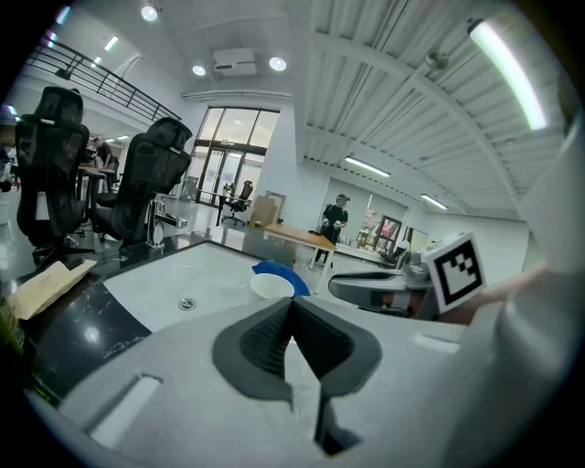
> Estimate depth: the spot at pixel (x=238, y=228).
3.39 m.
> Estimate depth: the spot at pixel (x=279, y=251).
0.70 m.
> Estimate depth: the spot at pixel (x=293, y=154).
4.21 m.
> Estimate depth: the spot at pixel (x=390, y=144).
2.19 m.
